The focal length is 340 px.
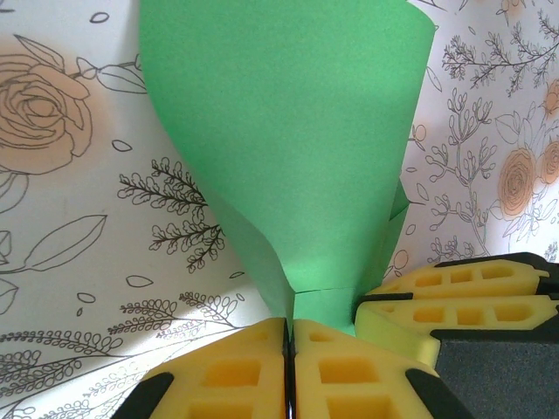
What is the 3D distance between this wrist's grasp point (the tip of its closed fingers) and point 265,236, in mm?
28

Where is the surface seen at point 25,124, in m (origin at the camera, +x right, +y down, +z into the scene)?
(-0.058, -0.019, 0.076)

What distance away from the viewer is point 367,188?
0.121 meters

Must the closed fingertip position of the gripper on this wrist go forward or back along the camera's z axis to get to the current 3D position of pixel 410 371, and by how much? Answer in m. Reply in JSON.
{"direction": "back", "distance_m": 0.032}

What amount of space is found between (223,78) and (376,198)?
6.9 cm

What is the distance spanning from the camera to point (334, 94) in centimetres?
10.6

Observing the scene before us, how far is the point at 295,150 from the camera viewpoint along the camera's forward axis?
10.2 centimetres

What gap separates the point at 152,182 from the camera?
0.302 feet

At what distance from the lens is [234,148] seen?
0.313 ft

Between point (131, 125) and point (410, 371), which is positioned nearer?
point (410, 371)

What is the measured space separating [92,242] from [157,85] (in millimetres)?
44

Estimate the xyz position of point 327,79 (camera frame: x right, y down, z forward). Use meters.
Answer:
(0.014, -0.040, 0.103)

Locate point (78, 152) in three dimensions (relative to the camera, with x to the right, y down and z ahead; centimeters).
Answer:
(-5.0, -1.4, 8.2)

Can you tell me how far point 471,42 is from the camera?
151 millimetres

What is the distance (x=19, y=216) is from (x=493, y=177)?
0.199 meters

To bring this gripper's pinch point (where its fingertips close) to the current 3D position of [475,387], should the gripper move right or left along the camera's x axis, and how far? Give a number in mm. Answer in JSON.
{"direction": "right", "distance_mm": 54}

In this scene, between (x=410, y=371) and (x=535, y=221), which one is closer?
(x=410, y=371)

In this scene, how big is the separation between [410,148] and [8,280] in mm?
140

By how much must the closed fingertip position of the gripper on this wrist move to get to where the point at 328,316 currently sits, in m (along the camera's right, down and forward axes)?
(0.016, 0.006, 0.035)

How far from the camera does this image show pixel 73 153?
0.268ft

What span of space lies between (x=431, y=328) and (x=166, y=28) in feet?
0.369

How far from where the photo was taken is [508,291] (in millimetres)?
114

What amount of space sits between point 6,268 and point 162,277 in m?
0.036

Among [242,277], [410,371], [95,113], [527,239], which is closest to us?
[410,371]

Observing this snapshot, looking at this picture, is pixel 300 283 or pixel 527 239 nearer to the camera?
pixel 300 283

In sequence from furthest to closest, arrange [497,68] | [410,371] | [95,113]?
[497,68], [95,113], [410,371]

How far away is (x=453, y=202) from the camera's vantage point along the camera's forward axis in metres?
0.163
